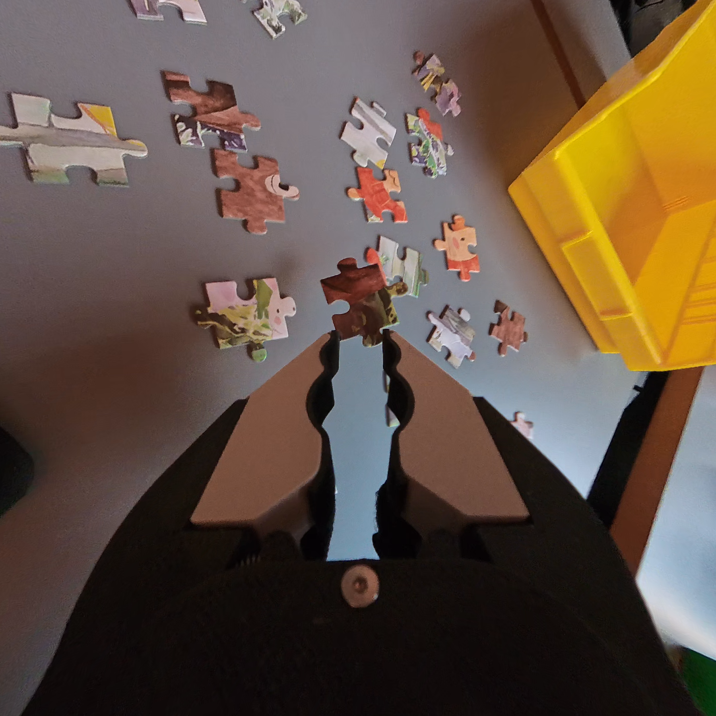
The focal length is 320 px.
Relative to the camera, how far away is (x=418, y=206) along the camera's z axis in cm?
22.0

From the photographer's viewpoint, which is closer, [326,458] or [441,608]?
[441,608]

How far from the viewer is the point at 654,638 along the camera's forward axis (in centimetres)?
4.6

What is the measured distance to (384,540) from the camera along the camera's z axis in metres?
0.19

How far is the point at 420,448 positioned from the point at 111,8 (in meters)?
0.23

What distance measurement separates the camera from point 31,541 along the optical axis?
0.398ft

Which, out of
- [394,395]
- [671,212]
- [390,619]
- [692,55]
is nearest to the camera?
[390,619]

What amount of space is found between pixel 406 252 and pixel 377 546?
0.603ft

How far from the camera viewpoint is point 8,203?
0.415ft

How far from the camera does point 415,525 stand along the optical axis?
0.07 meters

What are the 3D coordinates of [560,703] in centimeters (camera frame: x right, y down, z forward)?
(2.5, 4.2, 3.8)

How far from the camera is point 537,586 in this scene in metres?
0.05

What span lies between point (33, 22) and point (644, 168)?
0.55 m

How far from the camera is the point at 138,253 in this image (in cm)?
14.4

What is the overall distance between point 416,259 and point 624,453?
0.35 m

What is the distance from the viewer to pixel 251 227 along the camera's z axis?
0.17 metres

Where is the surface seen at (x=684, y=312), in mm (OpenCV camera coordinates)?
(300, -42, 286)

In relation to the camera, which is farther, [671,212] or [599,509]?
[671,212]

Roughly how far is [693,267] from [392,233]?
33.6 cm

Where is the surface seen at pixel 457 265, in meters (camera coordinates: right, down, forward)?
(0.073, -0.067, 0.232)

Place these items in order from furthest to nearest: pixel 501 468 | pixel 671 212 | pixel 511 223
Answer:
pixel 671 212, pixel 511 223, pixel 501 468

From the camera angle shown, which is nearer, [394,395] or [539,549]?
[539,549]

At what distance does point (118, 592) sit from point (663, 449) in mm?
482
